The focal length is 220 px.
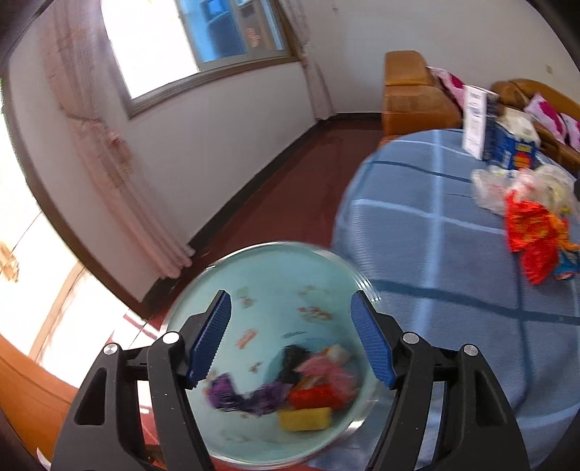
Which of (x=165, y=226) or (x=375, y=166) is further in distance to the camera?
(x=165, y=226)

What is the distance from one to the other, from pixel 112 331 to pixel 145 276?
555 mm

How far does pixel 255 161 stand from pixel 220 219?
52.1cm

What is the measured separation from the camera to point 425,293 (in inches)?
5.89

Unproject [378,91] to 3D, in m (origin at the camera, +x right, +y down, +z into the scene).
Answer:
(0.963, -1.600, 1.906)

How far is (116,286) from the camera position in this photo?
2.651 feet

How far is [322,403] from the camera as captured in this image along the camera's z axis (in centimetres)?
24.1

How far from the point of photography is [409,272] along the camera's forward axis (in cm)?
16.9

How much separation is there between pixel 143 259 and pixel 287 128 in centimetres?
158.0

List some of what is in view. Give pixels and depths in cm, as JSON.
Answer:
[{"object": "table", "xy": [417, 253], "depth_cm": 18.0}, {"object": "pale green bin", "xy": [253, 308], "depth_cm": 29.9}]

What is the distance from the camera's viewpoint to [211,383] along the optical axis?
20.5 cm

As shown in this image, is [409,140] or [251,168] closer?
[409,140]

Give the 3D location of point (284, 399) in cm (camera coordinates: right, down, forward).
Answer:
(-0.9, 23.2, 26.1)

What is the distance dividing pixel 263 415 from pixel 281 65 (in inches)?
87.95

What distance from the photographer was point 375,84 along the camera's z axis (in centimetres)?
186.7

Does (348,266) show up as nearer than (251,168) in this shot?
Yes

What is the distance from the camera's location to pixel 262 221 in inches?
53.72

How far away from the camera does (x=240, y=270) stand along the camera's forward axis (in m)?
0.261
